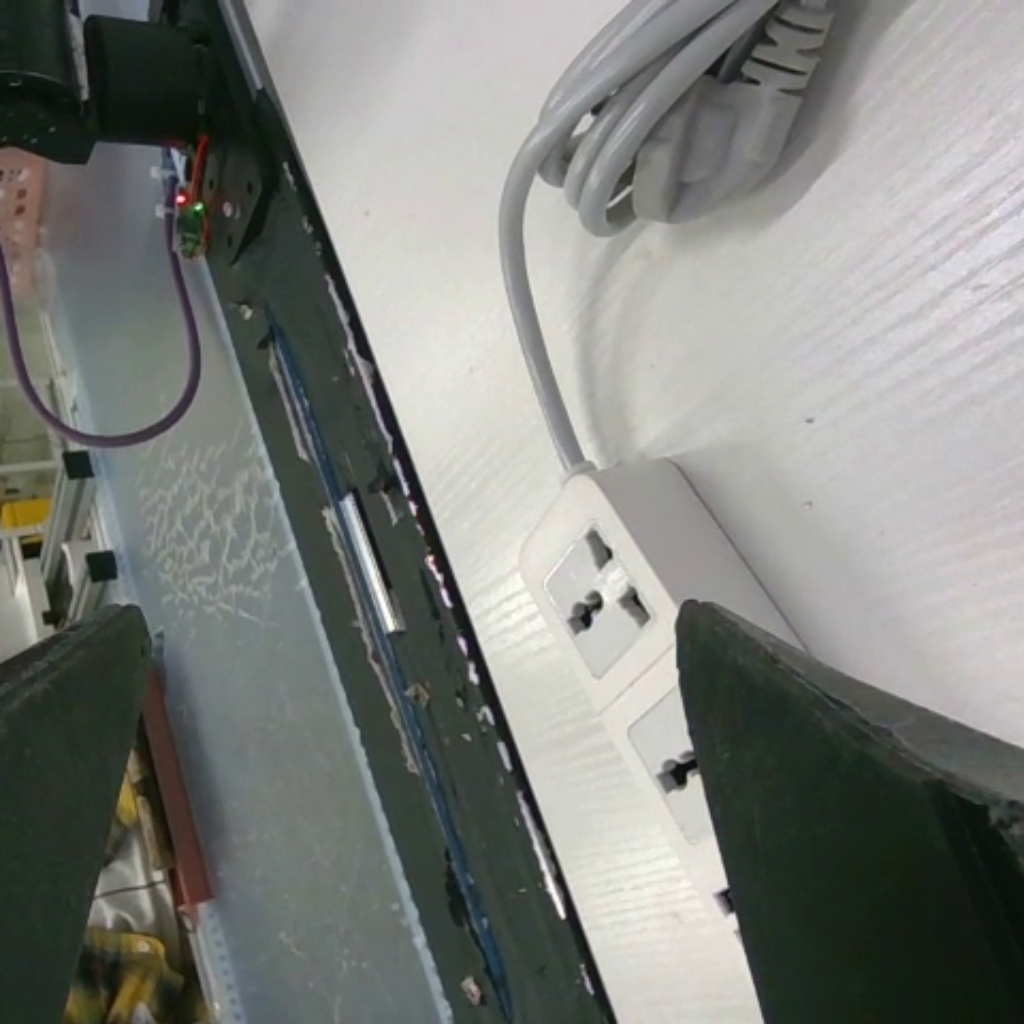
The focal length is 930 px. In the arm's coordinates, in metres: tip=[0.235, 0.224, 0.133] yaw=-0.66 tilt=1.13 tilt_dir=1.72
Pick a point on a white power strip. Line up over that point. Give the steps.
White power strip: at (630, 553)
Spot straight below the gripper: (859, 523)
Gap right in the picture: about -0.045 m
Gap up in the picture: about -0.012 m
Picture right, in the arm's axes = (cos(yaw), sin(yaw)) = (cos(-0.66), sin(-0.66)) = (0.790, -0.613)
Picture up, in the arm's axes = (-sin(yaw), cos(yaw)) = (0.613, 0.790)
Move = gap right * picture right + gap up * picture up = -0.045 * (0.790, -0.613) + (-0.012) * (0.613, 0.790) = (-0.043, 0.018) m
Goal = tip + move = (0.235, 0.224) + (-0.043, 0.018) = (0.192, 0.242) m
Distance to move = sqrt((-0.043)^2 + 0.018^2) = 0.047 m
Lined up before moving (within 0.02 m)? 0.047 >= 0.02, so no
